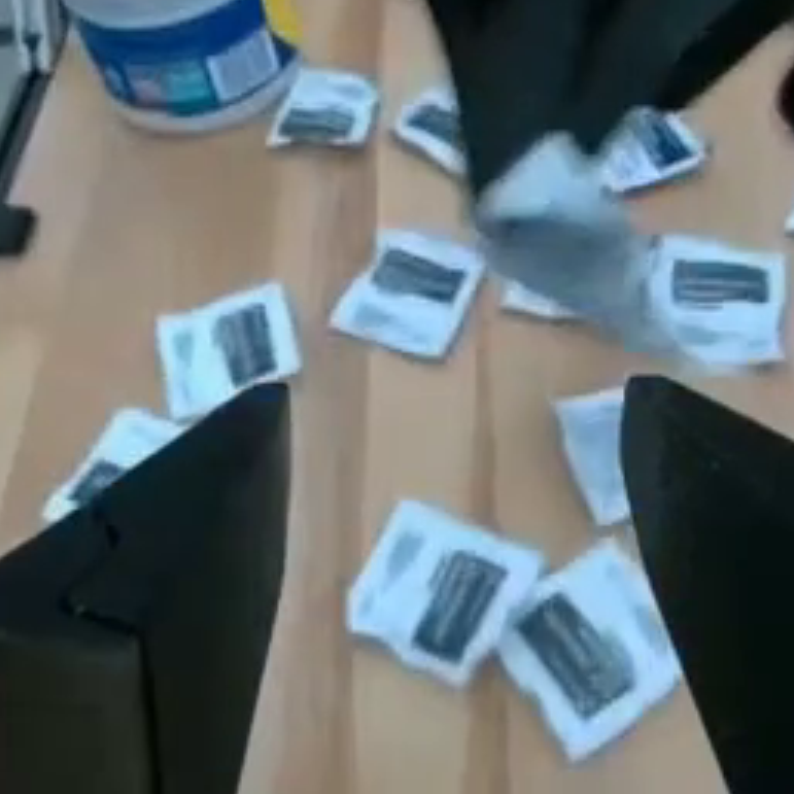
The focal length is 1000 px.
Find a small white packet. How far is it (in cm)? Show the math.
Pixel: (223, 338)
Edge pixels: (164, 371), (294, 331)
Apparent size = √((294 − 164)² + (371 − 331)²) = 136 px
Real size ≈ 5.5 cm
Depth = focal length × real size ÷ apparent size = 1000 × 5.5 ÷ 136 = 40.4 cm
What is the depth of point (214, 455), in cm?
8.4
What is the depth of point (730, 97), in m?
0.457
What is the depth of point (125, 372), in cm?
40.8
